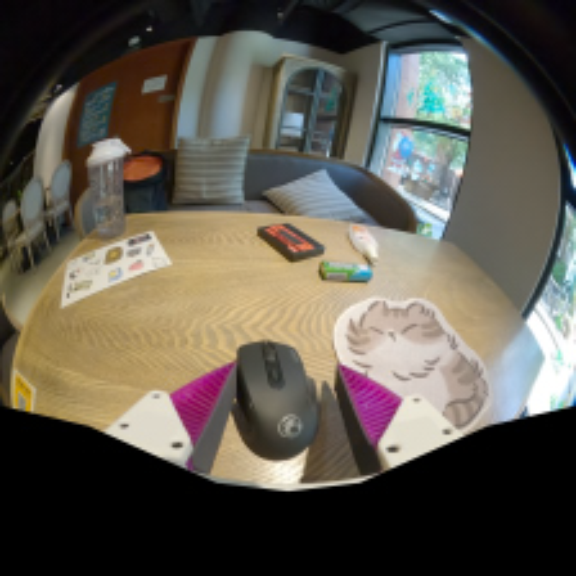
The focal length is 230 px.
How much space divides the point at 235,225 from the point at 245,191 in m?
0.910

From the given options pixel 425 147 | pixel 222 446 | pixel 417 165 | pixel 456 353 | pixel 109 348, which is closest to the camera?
pixel 222 446

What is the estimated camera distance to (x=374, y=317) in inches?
11.91

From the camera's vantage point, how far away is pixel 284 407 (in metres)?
0.130

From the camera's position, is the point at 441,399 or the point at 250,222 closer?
the point at 441,399

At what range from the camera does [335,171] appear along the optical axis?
1.316 metres

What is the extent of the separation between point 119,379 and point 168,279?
0.175 metres

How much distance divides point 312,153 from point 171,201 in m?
1.649

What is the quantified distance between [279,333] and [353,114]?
238.9 cm

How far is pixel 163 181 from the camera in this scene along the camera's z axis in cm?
100.7

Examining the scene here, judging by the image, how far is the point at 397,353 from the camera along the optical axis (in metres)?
0.253

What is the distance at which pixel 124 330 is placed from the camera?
0.216 metres

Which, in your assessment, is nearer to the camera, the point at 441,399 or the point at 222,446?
the point at 222,446

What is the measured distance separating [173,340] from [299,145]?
7.509ft

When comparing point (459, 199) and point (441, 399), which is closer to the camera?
point (441, 399)

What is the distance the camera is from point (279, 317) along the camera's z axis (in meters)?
0.281

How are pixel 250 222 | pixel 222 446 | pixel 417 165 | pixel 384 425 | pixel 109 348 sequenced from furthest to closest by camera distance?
pixel 417 165 > pixel 250 222 > pixel 109 348 > pixel 222 446 > pixel 384 425

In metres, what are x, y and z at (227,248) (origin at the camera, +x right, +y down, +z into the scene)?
(-0.111, -0.071, 0.397)

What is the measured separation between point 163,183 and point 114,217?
0.854 meters

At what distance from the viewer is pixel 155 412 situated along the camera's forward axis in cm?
8.1

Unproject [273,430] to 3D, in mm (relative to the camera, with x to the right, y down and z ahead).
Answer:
(-9, 92, 123)

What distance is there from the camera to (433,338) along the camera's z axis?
0.283 meters

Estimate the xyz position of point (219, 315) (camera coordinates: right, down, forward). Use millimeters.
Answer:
(-85, 34, 268)
